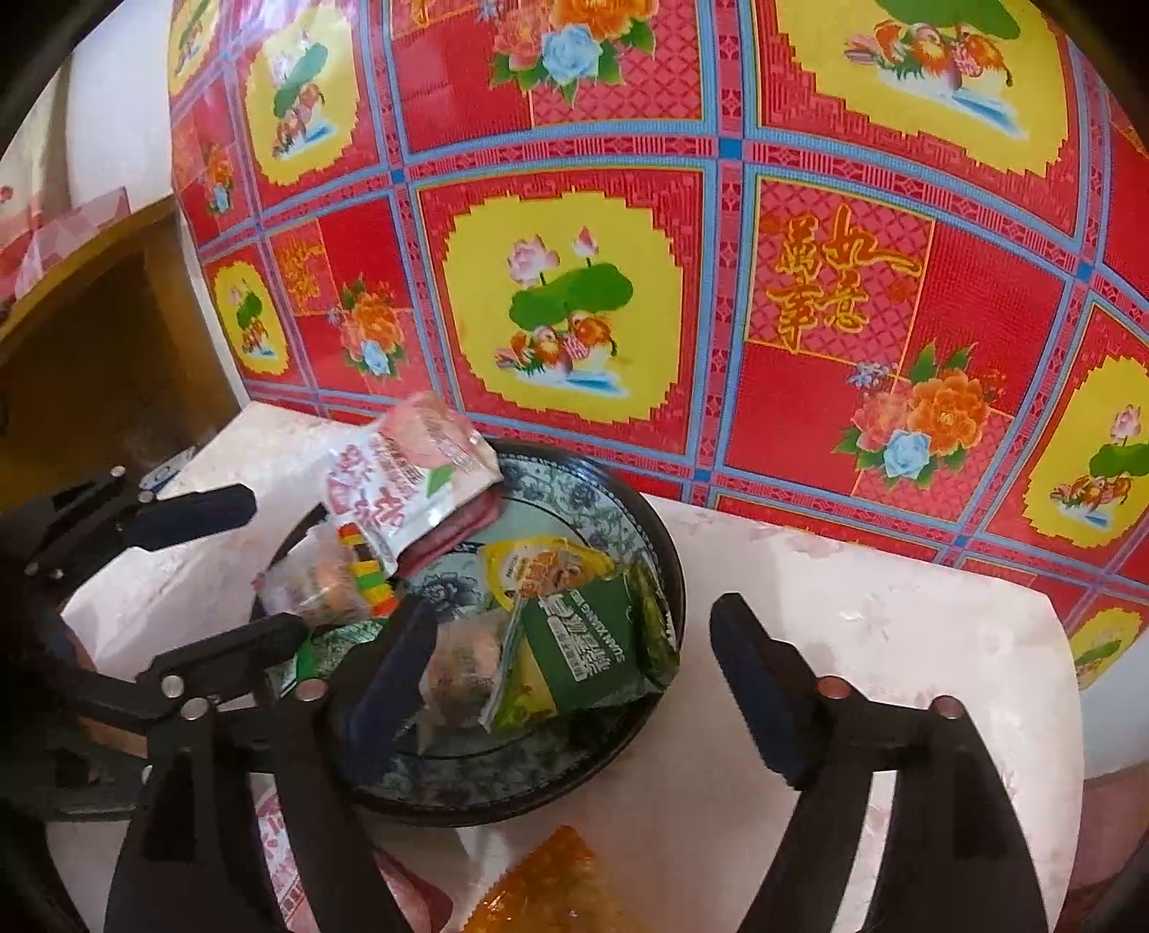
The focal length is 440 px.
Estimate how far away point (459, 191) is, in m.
0.16
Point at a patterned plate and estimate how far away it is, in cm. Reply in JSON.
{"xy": [472, 779], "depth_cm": 11.0}
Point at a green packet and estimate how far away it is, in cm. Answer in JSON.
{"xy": [592, 646], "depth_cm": 10.7}
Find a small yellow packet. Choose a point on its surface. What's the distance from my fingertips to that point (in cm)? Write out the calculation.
Where the fingertips would meet: at (580, 602), depth ≈ 12.9 cm
Small yellow packet: at (528, 568), depth ≈ 15.2 cm
Forward = object depth − fingertip depth = 15.2 − 12.9 = 2.3 cm
Right of the fingertips ≈ -1.8 cm
Down from the fingertips ≈ -0.6 cm
Total distance = √(forward² + right² + down²) = √(2.3² + (-1.8)² + (-0.6)²) = 3.0 cm
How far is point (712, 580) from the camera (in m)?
0.17
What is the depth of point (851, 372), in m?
0.14
